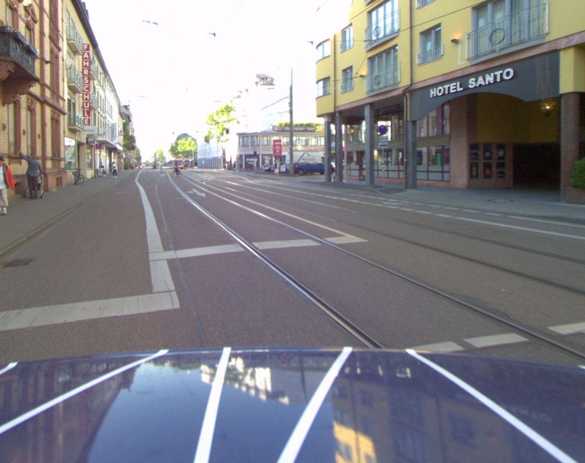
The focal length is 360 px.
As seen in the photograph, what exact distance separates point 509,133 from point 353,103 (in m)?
8.17

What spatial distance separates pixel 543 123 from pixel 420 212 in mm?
12716

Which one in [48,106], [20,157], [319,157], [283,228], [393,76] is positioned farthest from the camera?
[319,157]

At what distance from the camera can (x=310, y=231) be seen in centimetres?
868

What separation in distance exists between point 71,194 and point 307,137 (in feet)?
162

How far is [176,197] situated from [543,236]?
13.0m

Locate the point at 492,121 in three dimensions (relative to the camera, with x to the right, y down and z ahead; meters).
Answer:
(9.99, -5.79, 19.74)

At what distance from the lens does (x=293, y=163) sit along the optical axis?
122 feet

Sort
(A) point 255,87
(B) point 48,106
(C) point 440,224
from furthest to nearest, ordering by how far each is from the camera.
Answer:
(A) point 255,87 > (B) point 48,106 > (C) point 440,224

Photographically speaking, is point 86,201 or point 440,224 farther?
point 86,201

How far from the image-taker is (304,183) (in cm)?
2808

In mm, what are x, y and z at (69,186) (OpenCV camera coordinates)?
(-14457, -2751, 20839)

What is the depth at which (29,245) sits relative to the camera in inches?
276

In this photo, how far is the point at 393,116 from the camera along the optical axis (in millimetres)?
28097

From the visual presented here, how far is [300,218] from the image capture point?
10.7m

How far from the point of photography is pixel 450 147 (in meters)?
20.5

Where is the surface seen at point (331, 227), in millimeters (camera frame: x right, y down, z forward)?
(875, -156, 9378)

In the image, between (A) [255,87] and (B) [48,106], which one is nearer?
(B) [48,106]

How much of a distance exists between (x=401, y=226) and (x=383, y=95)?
507 inches

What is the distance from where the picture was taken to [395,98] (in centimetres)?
1994

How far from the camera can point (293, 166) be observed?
3742cm

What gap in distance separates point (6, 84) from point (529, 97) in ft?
60.3
